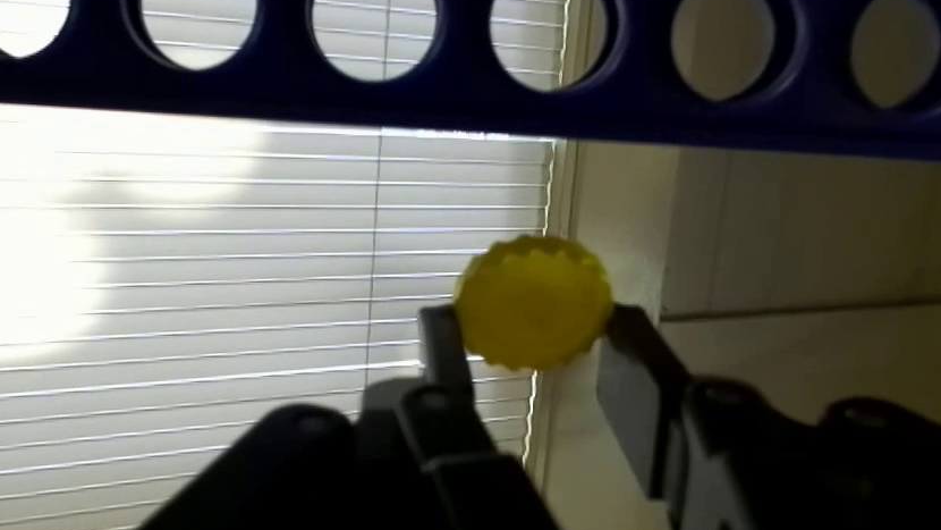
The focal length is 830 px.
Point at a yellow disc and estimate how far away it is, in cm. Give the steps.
Position in the image: (534, 293)
Opposite edges: (515, 240), (552, 366)
Size in the image = sqrt((552 - 515)^2 + (366 - 240)^2) = 131 px
Physical size: about 2.7 cm
Distance = focal length * physical size / size in the image = 830 * 2.7 / 131 = 17.1 cm
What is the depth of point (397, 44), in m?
0.703
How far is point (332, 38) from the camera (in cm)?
68.1
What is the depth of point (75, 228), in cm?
63.7
